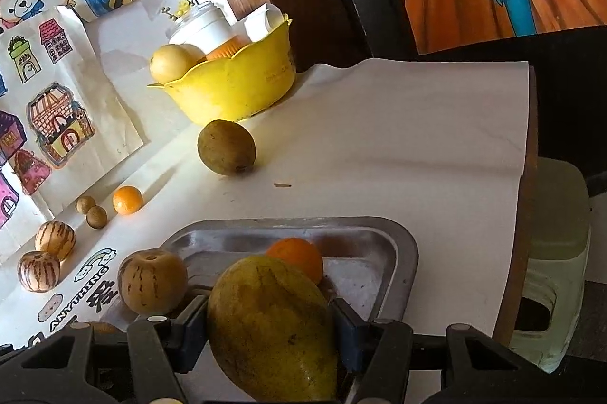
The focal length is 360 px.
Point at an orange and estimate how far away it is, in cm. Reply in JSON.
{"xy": [294, 252], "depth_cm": 18.1}
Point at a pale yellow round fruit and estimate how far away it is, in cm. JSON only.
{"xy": [172, 61], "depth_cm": 37.0}
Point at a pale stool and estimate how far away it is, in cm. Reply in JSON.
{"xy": [560, 236], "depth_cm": 39.0}
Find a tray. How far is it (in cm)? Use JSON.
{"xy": [370, 256], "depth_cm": 18.2}
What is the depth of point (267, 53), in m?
0.387
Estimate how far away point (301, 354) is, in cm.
10.6
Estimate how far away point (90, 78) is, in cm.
41.9
